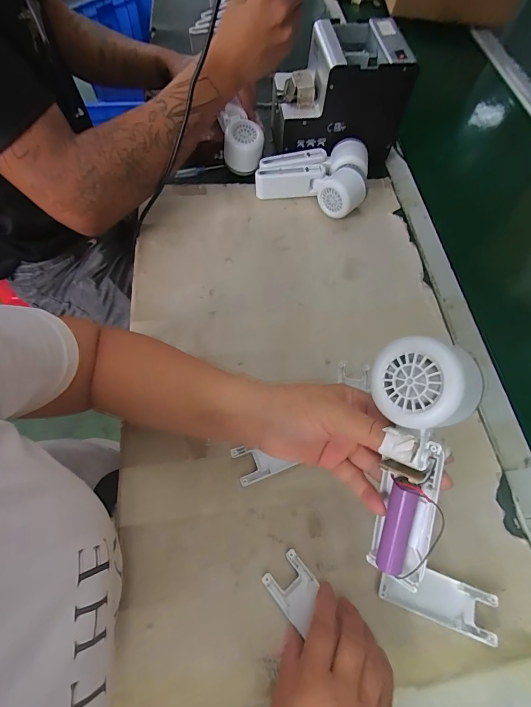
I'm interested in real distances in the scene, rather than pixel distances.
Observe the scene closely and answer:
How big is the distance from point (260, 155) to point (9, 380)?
46.6cm

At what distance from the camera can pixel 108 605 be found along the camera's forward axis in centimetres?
21.9

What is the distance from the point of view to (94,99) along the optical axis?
66.1 cm

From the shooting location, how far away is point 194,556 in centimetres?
33.1

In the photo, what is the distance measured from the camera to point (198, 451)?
37.3 cm

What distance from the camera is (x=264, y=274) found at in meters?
0.48

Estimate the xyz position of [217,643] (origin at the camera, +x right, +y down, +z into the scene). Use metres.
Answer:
(-0.041, 0.249, 0.299)

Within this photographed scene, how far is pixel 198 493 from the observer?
355 millimetres

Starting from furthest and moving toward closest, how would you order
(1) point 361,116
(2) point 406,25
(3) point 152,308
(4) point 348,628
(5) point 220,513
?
(2) point 406,25
(1) point 361,116
(3) point 152,308
(5) point 220,513
(4) point 348,628

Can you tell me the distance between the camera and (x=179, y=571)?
325 millimetres

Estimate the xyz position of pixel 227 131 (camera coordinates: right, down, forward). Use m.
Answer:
(-0.056, -0.323, 0.507)

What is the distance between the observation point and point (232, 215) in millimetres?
516

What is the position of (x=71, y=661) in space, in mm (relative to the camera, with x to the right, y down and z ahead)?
(-104, 166, 188)

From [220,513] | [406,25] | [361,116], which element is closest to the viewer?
[220,513]

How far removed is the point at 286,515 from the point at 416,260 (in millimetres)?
382

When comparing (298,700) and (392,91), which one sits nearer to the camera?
(298,700)

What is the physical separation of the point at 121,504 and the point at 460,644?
1.102 ft

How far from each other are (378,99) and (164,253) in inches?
14.65

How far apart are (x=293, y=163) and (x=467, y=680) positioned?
2.036 feet

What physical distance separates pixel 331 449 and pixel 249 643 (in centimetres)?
18.8

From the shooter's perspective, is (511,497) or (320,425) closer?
(320,425)

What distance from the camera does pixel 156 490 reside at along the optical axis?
356 millimetres

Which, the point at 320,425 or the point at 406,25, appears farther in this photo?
the point at 406,25
